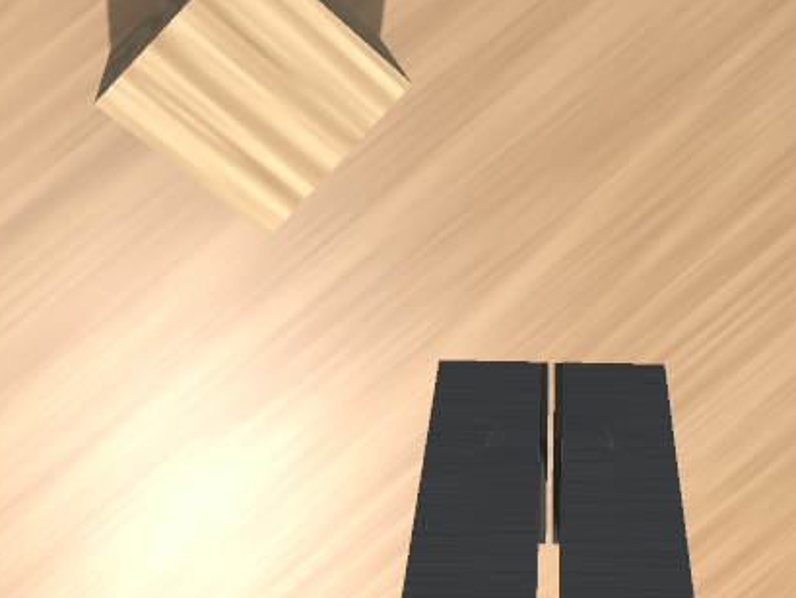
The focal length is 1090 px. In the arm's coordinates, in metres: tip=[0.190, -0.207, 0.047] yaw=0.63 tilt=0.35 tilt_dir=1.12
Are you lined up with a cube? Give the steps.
Cube: at (251, 76)
Where the gripper would land: (419, 178)
Error right in the picture ≈ -0.035 m
Error up in the picture ≈ 0.035 m
Picture right, in the arm's axes = (cos(yaw), sin(yaw)) = (cos(0.63), sin(0.63)) = (0.808, 0.589)
Picture up, in the arm's axes = (-sin(yaw), cos(yaw)) = (-0.589, 0.808)
Move = error right × picture right + error up × picture up = -0.035 × (0.808, 0.589) + 0.035 × (-0.589, 0.808) = (-0.049, 0.008) m
Target = tip + move = (0.190, -0.207) + (-0.049, 0.008) = (0.141, -0.199) m
Length of the move = √((-0.049)² + 0.008²) = 0.050 m
Lined up (within 0.02 m)? 0.050 ≥ 0.02, so no
